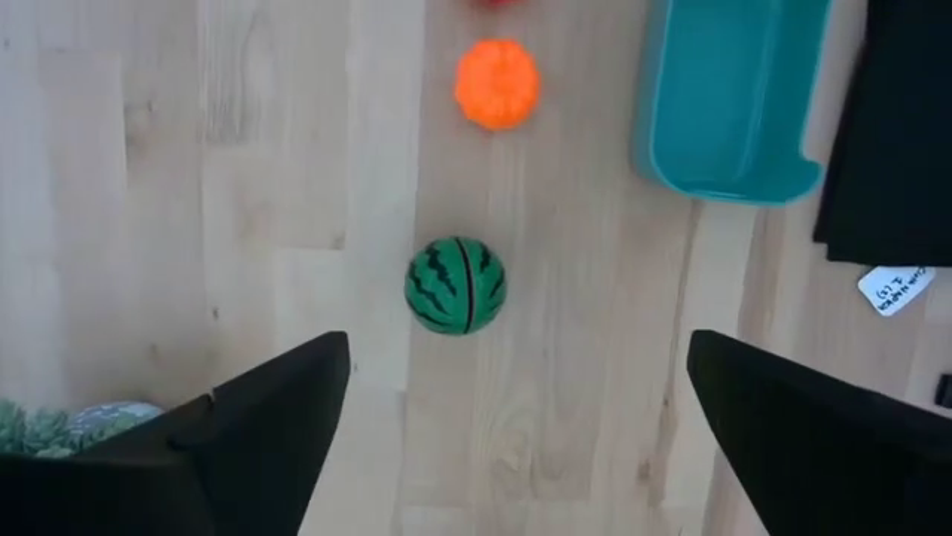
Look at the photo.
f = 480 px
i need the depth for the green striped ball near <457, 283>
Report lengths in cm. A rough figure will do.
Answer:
About 27 cm
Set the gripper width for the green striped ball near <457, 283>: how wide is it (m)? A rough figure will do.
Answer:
About 0.06 m
